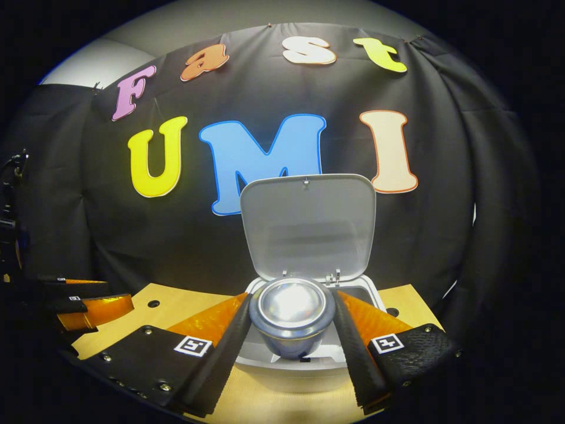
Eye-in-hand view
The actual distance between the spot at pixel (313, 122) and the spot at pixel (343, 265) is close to 411 mm.
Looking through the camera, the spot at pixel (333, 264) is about 284 mm away.
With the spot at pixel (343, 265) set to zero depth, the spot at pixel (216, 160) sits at 208 mm.
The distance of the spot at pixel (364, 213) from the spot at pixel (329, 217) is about 49 mm.
